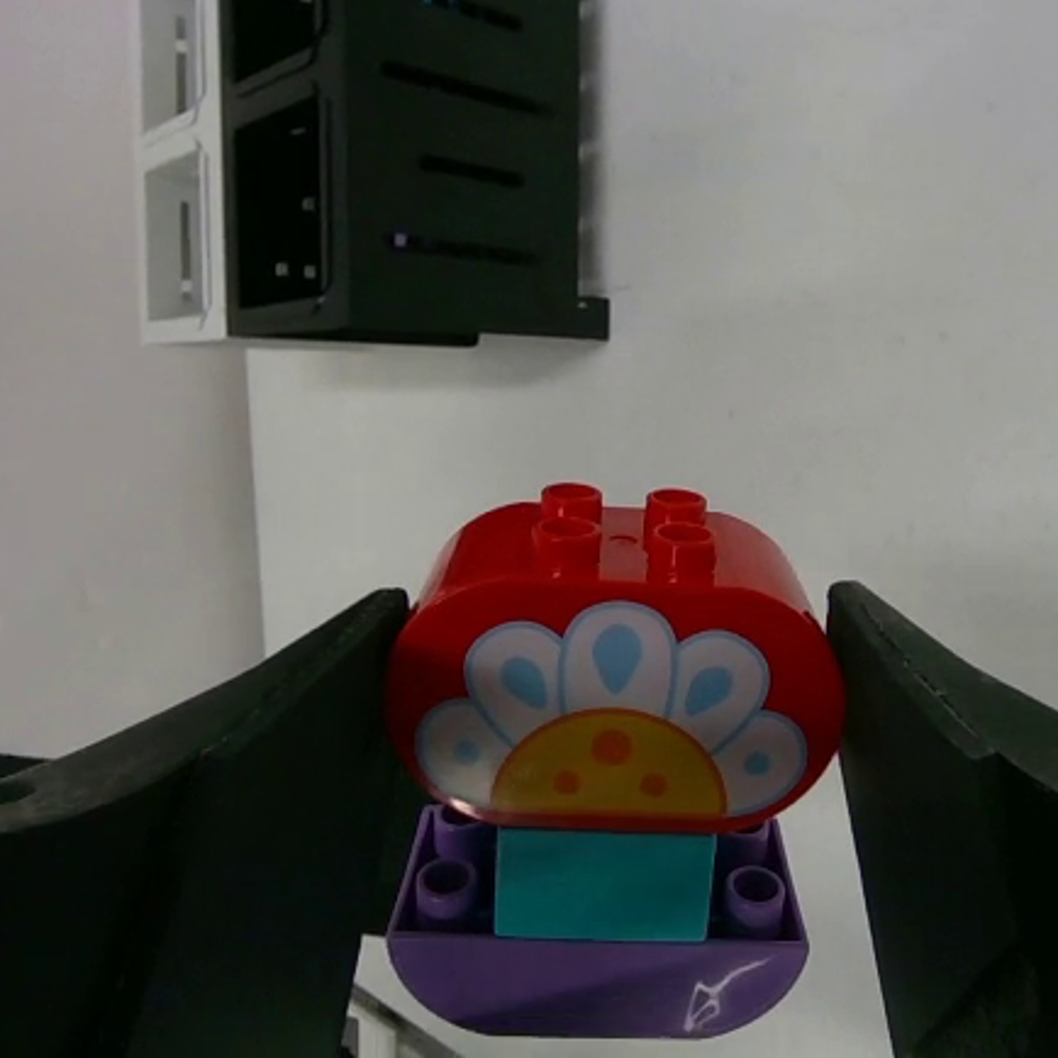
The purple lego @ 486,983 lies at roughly 6 inches from the camera.
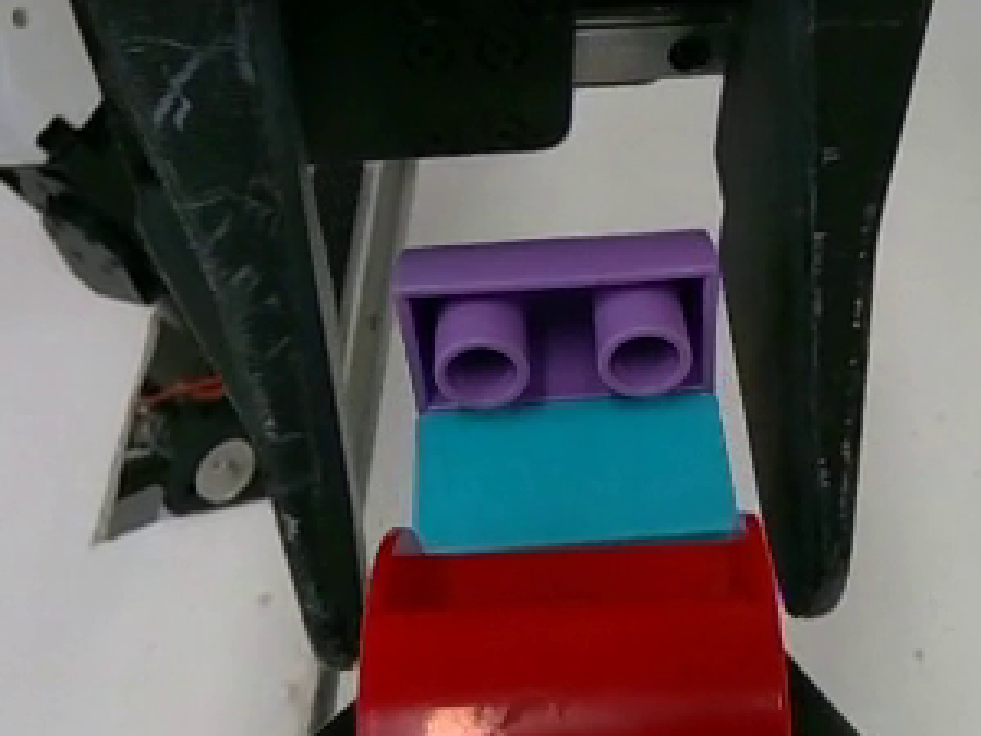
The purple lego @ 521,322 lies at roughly 5 inches from the camera.
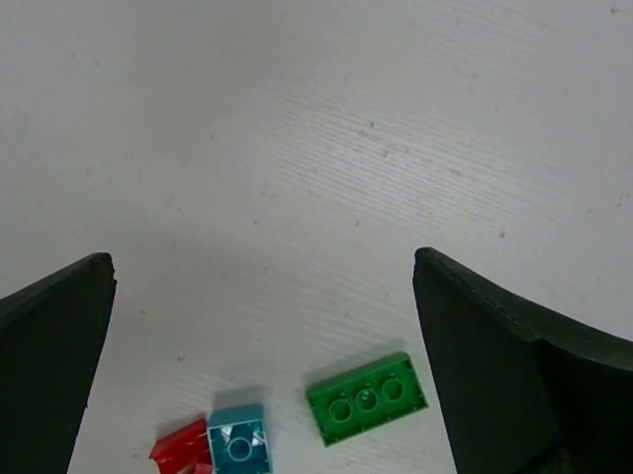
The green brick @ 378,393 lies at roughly 12 inches from the camera.
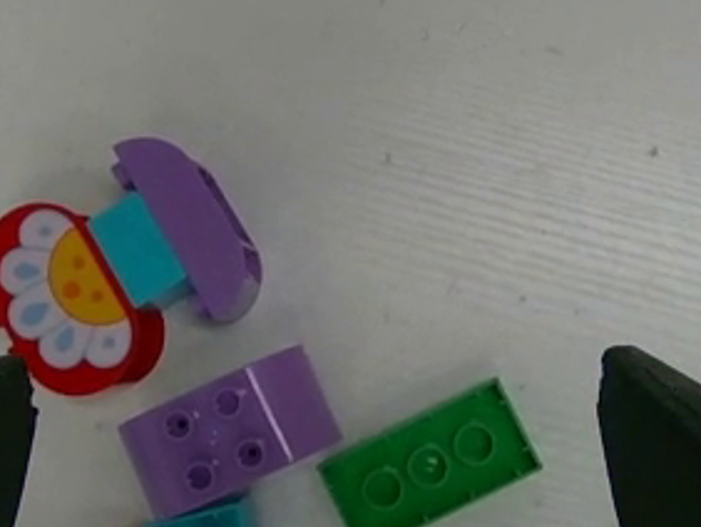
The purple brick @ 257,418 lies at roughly 11 inches from the camera.
